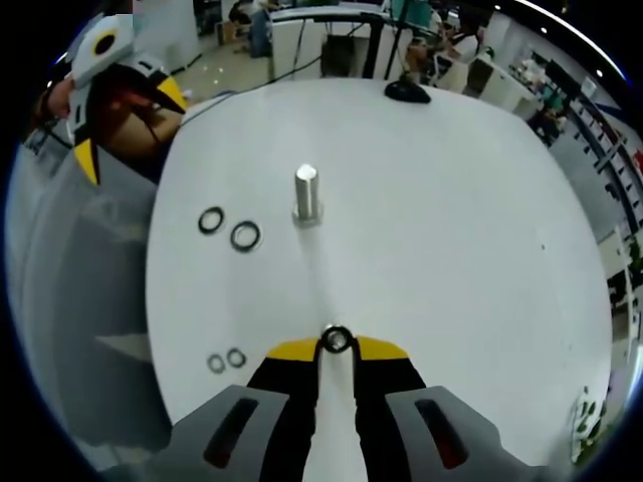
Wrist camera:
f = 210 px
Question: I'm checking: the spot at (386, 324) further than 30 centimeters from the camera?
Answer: No

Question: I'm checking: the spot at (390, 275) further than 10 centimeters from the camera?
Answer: Yes

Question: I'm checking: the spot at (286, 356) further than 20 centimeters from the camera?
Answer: No

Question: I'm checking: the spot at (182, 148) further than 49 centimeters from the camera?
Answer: No

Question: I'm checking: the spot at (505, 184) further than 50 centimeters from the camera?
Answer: No

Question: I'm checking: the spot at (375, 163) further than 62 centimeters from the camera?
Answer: No

